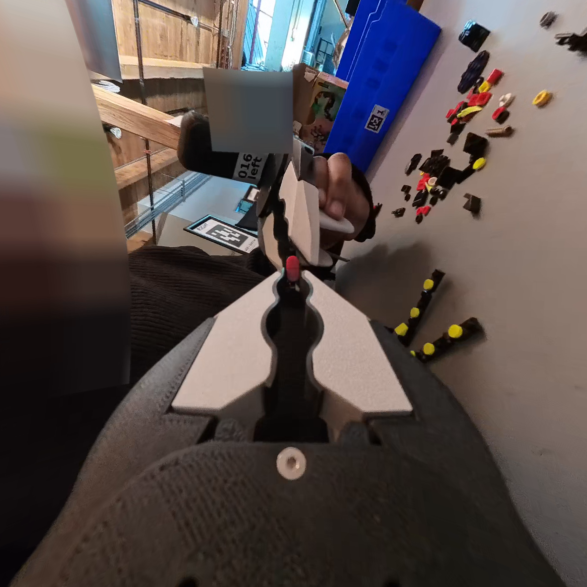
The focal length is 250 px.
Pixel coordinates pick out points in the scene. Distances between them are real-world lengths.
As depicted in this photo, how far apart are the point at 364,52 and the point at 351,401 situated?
1.755ft

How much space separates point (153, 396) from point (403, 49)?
0.561m

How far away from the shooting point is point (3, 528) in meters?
0.175

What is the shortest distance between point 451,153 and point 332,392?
0.889ft

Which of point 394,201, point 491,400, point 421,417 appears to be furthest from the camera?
point 394,201

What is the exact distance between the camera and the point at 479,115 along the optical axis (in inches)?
8.32

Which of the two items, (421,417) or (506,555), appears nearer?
(506,555)

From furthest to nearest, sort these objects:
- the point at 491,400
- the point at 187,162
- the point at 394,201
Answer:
the point at 394,201 → the point at 187,162 → the point at 491,400

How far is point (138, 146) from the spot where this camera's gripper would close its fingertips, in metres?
4.729

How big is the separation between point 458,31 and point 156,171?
4963 millimetres

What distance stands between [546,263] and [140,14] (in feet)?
16.461

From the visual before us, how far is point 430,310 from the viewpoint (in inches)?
7.50

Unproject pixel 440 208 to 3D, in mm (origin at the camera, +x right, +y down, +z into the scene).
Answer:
(133, -77, 222)

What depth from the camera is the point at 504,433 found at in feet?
0.372

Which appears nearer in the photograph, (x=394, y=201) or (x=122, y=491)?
(x=122, y=491)

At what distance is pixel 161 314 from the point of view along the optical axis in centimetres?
28.4

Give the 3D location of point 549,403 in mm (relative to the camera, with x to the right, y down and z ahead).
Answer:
(105, 45, 101)

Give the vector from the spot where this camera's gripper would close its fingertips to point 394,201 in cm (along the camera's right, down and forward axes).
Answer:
(13.6, -10.9, 17.8)

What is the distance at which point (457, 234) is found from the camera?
0.189 meters

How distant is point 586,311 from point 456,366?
0.066 m

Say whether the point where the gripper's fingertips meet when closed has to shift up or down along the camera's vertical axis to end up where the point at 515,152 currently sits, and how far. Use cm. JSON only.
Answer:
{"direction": "up", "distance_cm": 7.7}

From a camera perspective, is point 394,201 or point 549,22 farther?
point 394,201

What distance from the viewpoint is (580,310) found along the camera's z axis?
0.102 metres

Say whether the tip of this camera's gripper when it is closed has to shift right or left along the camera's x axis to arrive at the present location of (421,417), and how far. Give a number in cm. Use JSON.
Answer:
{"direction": "right", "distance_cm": 3.2}

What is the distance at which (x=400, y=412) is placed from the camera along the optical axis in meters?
0.064

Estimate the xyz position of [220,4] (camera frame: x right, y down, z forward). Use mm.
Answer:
(-1263, -5030, 4285)

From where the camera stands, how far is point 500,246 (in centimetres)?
14.9
